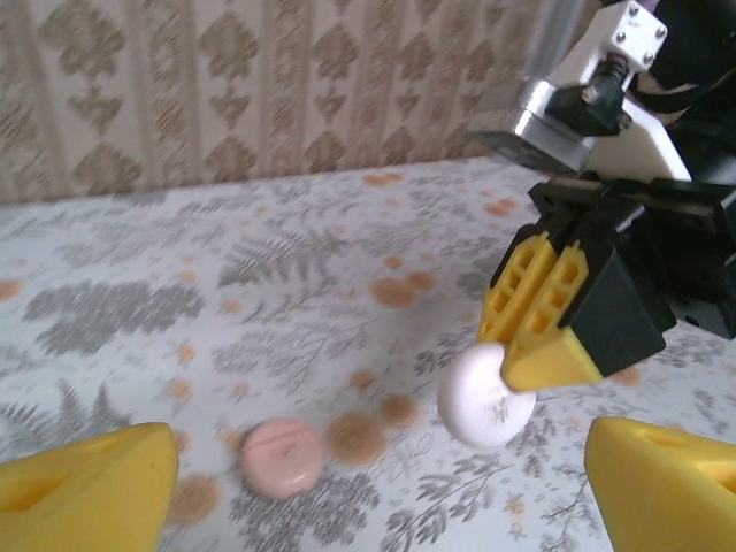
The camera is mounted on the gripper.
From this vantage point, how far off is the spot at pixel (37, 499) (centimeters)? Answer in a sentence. The spot at pixel (37, 499) lies at roughly 6.6 cm from the camera.
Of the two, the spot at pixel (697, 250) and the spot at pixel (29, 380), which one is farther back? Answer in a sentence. As for the spot at pixel (697, 250) and the spot at pixel (29, 380), the farther away is the spot at pixel (29, 380).
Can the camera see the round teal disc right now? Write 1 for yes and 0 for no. 0
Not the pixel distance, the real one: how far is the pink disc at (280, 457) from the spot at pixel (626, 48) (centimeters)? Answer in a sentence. The estimated distance from the spot at pixel (626, 48) to the pink disc at (280, 457) is 25.6 cm.
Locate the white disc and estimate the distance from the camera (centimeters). (483, 397), 19.4 cm
